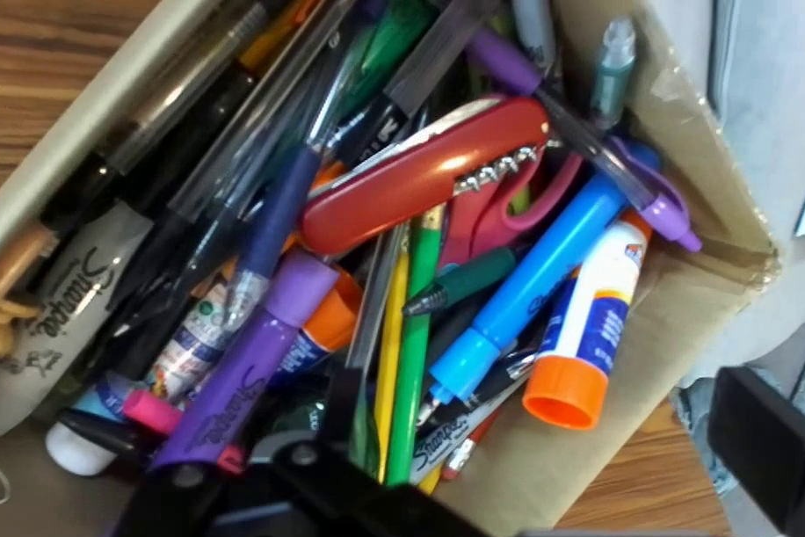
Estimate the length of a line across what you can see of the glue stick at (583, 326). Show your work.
Actual span: about 7.9 cm
Endpoints: (555, 426), (613, 224)
Apparent span = sqrt((613 - 555)^2 + (426 - 224)^2) = 210 px
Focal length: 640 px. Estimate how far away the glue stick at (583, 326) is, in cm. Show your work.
Distance from the camera = focal length * actual span / apparent span = 640 * 7.9 / 210 = 24.1 cm
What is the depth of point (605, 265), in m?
0.237
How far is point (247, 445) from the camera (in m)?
0.229
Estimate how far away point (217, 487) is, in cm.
10.6
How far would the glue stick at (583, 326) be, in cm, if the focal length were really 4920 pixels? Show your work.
Distance from the camera = focal length * actual span / apparent span = 4920 * 7.9 / 210 = 185.1 cm
